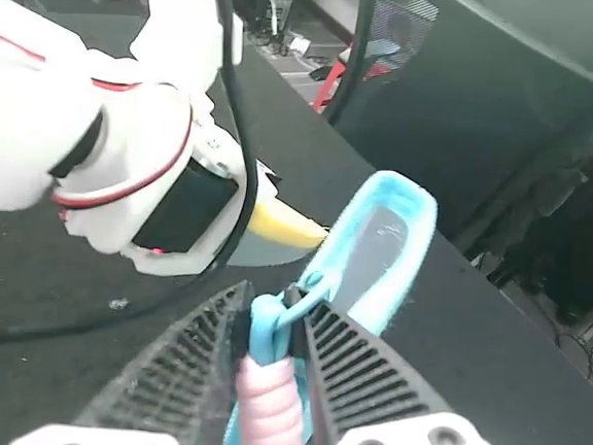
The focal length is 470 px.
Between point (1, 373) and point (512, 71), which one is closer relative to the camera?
point (1, 373)

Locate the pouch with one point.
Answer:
[381,235]

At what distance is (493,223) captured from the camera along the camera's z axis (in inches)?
26.38

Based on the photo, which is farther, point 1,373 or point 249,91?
point 249,91

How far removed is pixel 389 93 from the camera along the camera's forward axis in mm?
710

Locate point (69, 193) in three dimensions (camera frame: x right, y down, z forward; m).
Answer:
(-0.063, -0.008, 0.130)

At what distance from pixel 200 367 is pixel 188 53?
9.0cm

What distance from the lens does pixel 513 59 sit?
58.1 centimetres

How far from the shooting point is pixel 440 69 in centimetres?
64.8

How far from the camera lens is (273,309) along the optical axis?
118 millimetres

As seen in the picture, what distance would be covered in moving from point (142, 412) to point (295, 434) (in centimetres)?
5.3

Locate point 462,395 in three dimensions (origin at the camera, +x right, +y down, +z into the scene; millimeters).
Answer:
(138, 143, 392)

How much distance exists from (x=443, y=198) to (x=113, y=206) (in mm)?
635

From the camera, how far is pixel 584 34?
2.003 feet

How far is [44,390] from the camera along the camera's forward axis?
0.966ft

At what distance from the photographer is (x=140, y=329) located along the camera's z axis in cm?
33.9

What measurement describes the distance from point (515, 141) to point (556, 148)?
0.051 m

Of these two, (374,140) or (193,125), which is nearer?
(193,125)
